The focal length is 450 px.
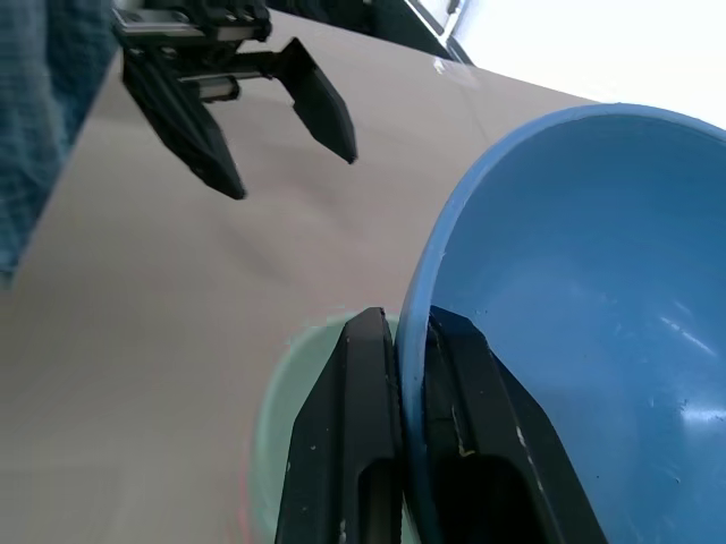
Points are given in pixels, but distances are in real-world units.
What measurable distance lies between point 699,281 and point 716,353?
0.023 m

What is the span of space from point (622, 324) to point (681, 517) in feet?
0.186

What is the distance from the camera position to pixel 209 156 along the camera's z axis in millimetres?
201

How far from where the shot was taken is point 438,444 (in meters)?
0.061

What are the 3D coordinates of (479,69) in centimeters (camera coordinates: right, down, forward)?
(18.9, -31.4, 68.8)

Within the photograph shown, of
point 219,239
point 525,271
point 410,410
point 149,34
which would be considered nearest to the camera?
point 410,410

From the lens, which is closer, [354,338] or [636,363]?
[354,338]

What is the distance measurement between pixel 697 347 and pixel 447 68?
1.939 ft

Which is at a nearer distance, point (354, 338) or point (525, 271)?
point (354, 338)

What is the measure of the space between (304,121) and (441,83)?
1.246 ft

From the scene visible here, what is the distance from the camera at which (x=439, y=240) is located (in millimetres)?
78

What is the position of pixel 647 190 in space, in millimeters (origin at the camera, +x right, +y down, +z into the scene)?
(83, -23, 126)

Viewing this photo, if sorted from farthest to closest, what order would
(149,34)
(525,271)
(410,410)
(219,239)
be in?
(219,239) > (149,34) > (525,271) > (410,410)

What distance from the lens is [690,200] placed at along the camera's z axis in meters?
0.127

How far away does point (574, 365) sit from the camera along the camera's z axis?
134mm

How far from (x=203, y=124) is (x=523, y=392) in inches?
7.19

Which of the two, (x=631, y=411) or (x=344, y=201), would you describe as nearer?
(x=631, y=411)

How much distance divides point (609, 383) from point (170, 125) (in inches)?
8.04

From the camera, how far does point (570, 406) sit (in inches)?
5.15

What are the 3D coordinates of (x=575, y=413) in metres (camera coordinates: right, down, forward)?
(0.065, 0.042, 0.131)

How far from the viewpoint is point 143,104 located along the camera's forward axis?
214mm

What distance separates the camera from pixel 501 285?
125mm

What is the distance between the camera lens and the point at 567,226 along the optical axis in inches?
5.09
